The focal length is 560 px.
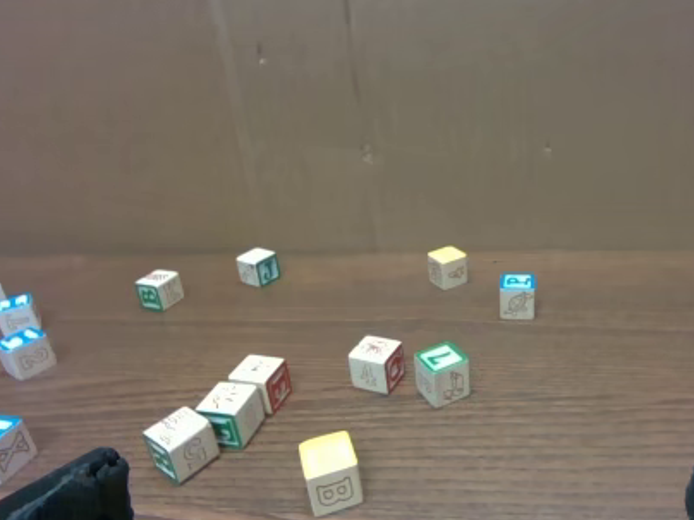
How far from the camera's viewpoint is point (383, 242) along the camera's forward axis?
0.647 meters

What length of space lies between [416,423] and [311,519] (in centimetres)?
9.6

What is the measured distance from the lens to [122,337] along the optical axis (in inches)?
21.53

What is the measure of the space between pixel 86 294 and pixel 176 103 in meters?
0.232

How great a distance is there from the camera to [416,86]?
566 mm

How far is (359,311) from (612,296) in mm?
235

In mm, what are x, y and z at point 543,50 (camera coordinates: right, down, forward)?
(188, -201, 516)

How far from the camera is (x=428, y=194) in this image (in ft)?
1.995

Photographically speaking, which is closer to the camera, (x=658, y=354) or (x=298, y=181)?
(x=658, y=354)

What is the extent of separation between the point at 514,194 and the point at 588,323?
0.182 metres

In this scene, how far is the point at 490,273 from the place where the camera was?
22.04 inches

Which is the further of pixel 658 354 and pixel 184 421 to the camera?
pixel 658 354

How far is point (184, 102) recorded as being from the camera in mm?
650

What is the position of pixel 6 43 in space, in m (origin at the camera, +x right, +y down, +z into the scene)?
(-0.383, -0.246, 0.695)

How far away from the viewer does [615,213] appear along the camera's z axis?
1.827ft

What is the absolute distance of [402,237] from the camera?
638 mm

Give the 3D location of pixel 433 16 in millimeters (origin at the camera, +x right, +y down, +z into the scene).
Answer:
(84, -234, 534)

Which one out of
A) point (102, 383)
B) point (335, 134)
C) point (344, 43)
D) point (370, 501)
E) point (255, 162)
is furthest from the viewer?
point (255, 162)

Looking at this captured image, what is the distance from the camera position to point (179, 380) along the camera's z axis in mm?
467

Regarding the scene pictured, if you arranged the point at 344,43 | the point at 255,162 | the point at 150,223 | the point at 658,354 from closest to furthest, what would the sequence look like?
the point at 658,354
the point at 344,43
the point at 255,162
the point at 150,223

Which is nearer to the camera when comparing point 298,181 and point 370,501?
point 370,501

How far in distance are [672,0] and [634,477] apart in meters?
0.417

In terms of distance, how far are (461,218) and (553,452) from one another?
1.067ft
